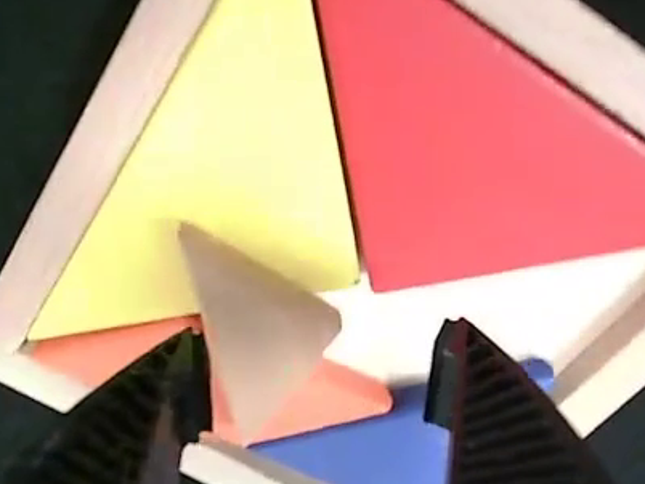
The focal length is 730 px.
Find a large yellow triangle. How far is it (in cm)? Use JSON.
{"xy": [222, 133], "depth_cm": 13.2}
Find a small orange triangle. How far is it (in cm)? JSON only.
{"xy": [313, 401], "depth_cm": 16.1}
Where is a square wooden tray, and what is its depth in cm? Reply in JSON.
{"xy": [114, 72], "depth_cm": 12.6}
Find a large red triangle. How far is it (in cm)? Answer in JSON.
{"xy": [462, 149], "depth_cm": 13.3}
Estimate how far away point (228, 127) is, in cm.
13.1
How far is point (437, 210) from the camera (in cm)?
13.8
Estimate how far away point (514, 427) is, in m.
0.100
